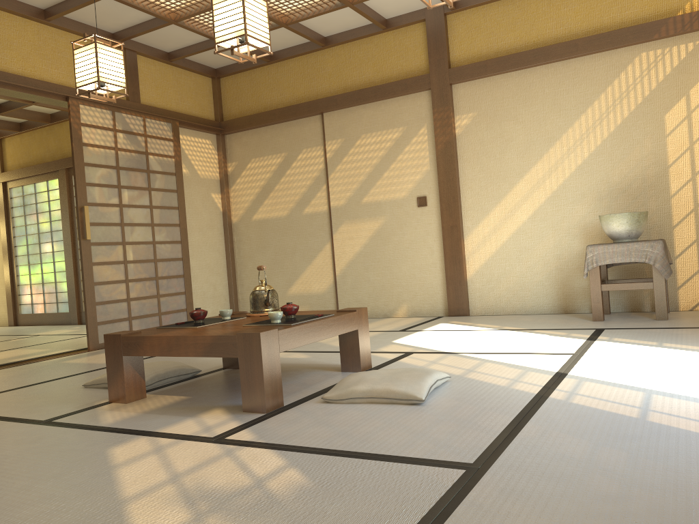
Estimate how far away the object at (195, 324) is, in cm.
337.7
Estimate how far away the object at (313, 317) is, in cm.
311.0
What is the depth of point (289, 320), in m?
3.127
